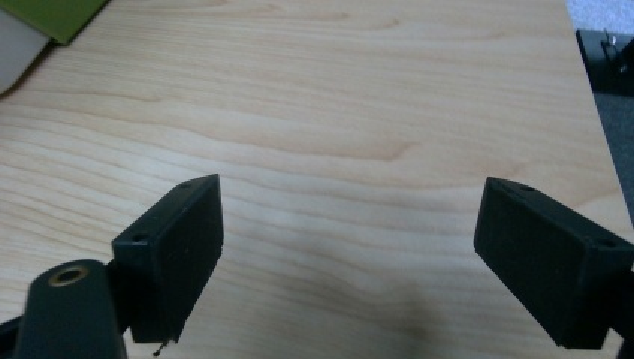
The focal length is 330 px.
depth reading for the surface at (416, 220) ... 14 cm
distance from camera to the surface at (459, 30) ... 20 cm
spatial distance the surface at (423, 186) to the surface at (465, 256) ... 3 cm
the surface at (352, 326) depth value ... 12 cm
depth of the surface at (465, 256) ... 13 cm
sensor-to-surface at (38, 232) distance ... 14 cm
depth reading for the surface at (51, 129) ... 17 cm
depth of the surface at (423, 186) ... 15 cm
